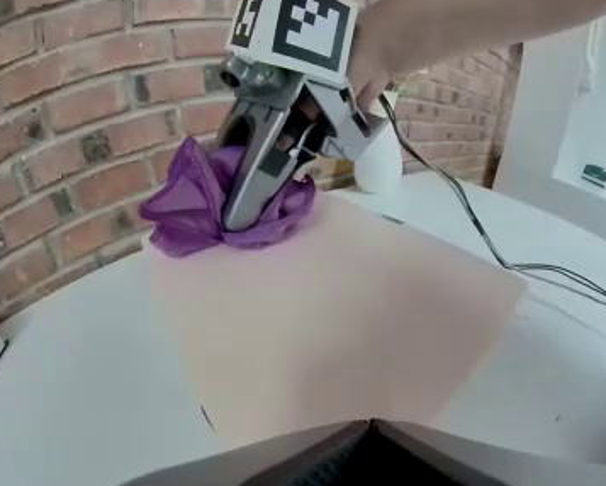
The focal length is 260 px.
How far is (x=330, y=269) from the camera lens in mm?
205

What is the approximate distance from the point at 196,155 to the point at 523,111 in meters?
1.299

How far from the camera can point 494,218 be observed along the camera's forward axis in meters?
0.441

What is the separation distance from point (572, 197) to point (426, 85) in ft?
2.628

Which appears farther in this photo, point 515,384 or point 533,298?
point 533,298

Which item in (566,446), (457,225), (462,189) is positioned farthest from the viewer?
(462,189)

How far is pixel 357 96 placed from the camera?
22.5cm

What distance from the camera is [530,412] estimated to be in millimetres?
118

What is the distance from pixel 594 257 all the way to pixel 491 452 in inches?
21.16

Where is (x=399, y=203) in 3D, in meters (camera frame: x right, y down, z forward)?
(0.196, -0.089, 0.516)

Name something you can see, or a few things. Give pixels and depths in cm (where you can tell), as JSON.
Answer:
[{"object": "cloth", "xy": [207, 204], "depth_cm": 20.5}, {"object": "board", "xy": [333, 323]}]

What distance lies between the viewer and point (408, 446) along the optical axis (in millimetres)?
65

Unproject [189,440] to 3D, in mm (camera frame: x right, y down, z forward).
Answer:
(-90, 134, 152)

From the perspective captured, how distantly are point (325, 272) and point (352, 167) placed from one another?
19.06 inches

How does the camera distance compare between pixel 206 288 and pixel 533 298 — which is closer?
pixel 206 288

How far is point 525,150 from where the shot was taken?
873 mm

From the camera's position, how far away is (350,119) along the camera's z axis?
0.753 ft

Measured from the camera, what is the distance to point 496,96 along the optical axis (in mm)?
884
